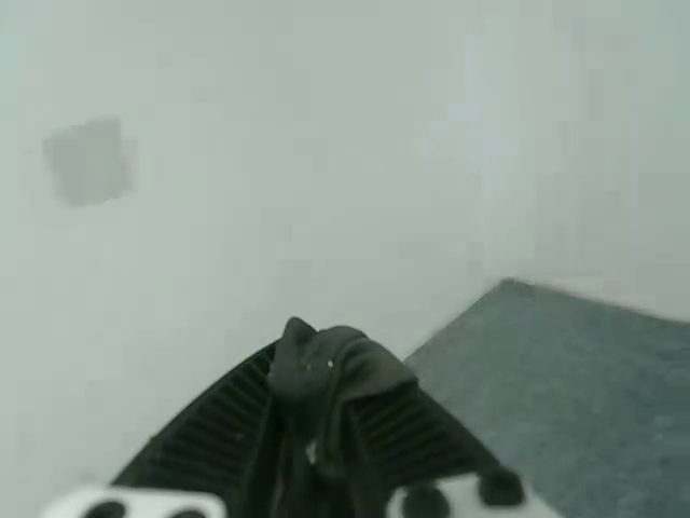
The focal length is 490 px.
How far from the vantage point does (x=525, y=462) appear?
19.34 inches

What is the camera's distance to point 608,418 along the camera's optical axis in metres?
0.517

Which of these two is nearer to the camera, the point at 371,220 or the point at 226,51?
the point at 226,51

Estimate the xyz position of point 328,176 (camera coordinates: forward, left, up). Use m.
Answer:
(0.551, 0.017, 0.094)

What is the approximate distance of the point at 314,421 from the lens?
10.6cm

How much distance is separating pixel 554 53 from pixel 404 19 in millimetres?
192

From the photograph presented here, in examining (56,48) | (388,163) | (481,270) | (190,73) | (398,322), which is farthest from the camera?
(481,270)

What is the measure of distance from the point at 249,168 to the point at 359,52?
0.186 metres

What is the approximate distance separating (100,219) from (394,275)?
36.1 cm

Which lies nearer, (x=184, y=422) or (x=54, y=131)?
(x=184, y=422)

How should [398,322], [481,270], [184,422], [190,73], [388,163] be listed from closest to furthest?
1. [184,422]
2. [190,73]
3. [388,163]
4. [398,322]
5. [481,270]

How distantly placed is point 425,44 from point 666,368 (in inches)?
18.64

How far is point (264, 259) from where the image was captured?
20.53 inches

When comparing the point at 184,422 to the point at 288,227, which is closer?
the point at 184,422

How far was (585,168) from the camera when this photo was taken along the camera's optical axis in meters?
0.639

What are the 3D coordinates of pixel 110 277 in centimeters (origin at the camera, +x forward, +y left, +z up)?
(42.7, 20.3, -1.6)

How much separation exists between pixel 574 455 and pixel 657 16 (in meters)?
0.459

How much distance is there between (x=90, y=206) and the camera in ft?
1.336

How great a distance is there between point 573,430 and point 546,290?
289 mm

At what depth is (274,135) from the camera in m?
0.500

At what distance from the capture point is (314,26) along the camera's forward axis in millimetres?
500

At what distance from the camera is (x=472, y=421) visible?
55.7cm

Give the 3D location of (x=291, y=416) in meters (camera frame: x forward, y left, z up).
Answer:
(0.107, 0.011, -0.034)
